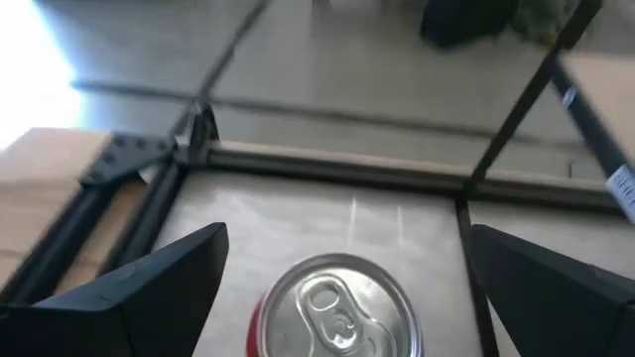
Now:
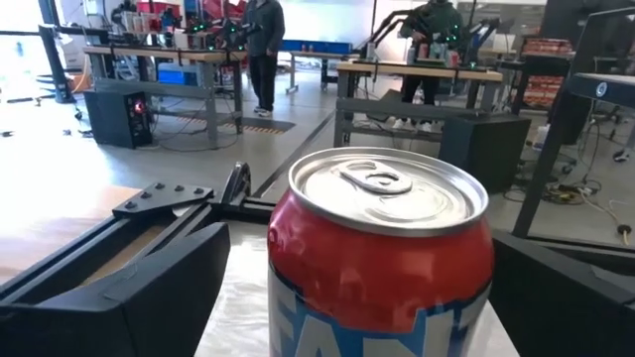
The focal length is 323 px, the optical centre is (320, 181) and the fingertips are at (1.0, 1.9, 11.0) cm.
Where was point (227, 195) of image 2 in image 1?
[192, 152]
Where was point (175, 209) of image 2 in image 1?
[141, 170]
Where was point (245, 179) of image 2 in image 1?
[209, 122]
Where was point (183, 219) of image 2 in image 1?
[153, 185]
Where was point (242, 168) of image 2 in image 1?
[202, 113]
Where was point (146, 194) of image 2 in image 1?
[109, 156]
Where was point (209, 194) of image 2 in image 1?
[173, 148]
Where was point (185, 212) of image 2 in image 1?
[152, 174]
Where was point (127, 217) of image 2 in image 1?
[97, 188]
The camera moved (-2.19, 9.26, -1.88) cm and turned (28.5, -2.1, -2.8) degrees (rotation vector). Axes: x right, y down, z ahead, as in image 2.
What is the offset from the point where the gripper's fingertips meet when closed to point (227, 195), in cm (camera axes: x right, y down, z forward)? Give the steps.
Match in image 1: (192, 152)
Lens distortion: small
Without the rotation = (192, 152) rotated by (-28.5, 2.1, 2.8) degrees = (194, 313)
Parallax in y = 313 - 195 = 118 px
Pixels from centre = 313 - 181 = 132 px
Depth = (focal length * move down - pixels from centre * move ahead) / parallax = (323 * 9.26 - 132 * (-1.88)) / 118 = (2990.98 - (-248.16)) / 118 = 3239.14 / 118 = 27.5 cm
Right of the camera = (x - centre x) * depth / focal length = (227 - 320) * 27.5 / 323 = -7.9 cm
Down from the camera = (y - centre y) * depth / focal length = (195 - 181) * 27.5 / 323 = 1.2 cm
From the fingertips = (right, down, depth) - fingertips = (-7.9, 1.2, 27.5) - (1.0, 1.9, 11.0) = (-8.9, -0.7, 16.5) cm
Between the fingers? no
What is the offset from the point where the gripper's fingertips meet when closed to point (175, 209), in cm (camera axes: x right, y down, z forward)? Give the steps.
Match in image 1: (141, 170)
Lens distortion: small
Without the rotation = (141, 170) rotated by (-28.5, 2.1, 2.8) degrees = (135, 331)
Parallax in y = 331 - 209 = 122 px
Pixels from centre = 331 - 181 = 150 px
Depth = (focal length * move down - pixels from centre * move ahead) / parallax = (323 * 9.26 - 150 * (-1.88)) / 122 = (2990.98 - (-282)) / 122 = 3272.98 / 122 = 26.8 cm
Right of the camera = (x - centre x) * depth / focal length = (175 - 320) * 26.8 / 323 = -12.0 cm
Down from the camera = (y - centre y) * depth / focal length = (209 - 181) * 26.8 / 323 = 2.3 cm
From the fingertips = (right, down, depth) - fingertips = (-12.0, 2.3, 26.8) - (1.0, 1.9, 11.0) = (-13.0, 0.4, 15.8) cm
Between the fingers? no
